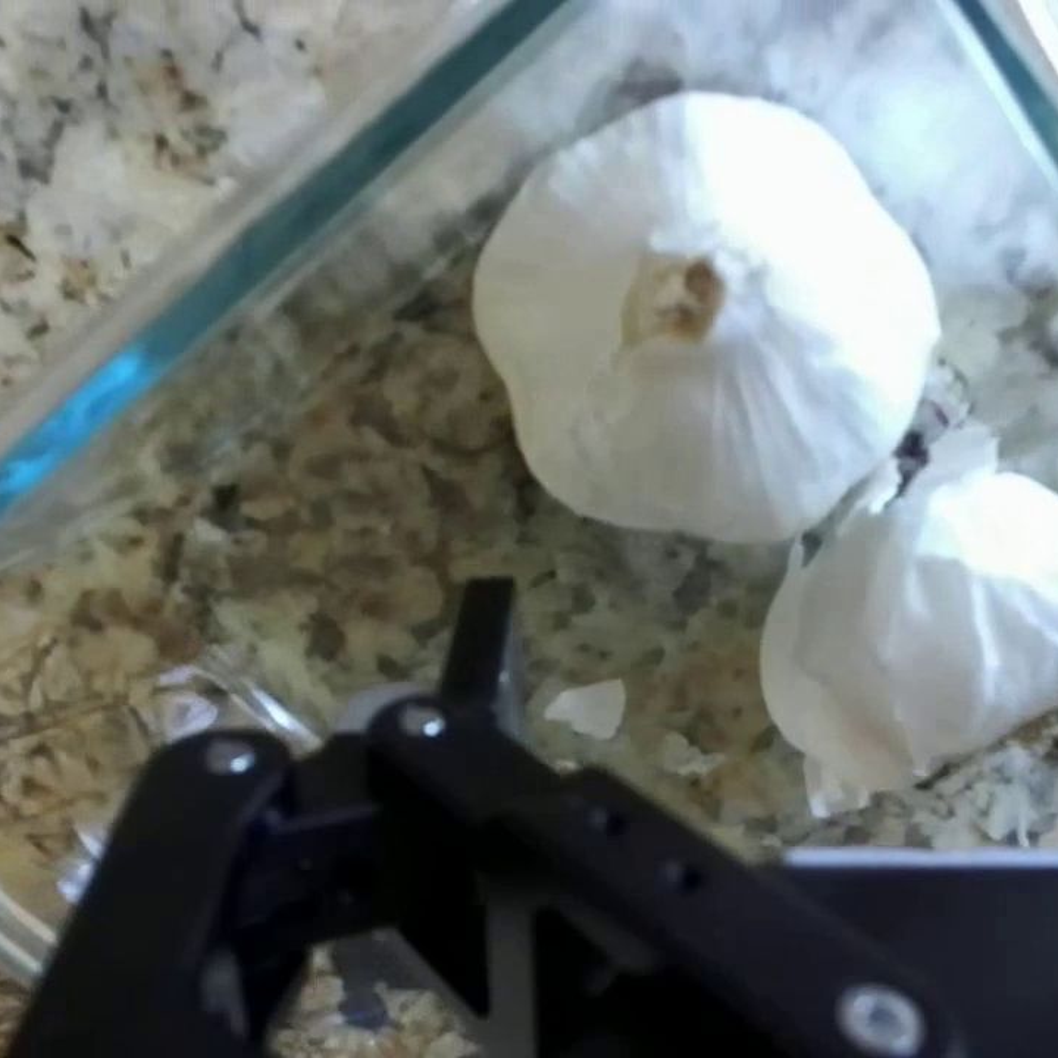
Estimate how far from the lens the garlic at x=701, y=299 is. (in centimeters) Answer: 12.5
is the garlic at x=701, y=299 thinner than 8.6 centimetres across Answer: Yes
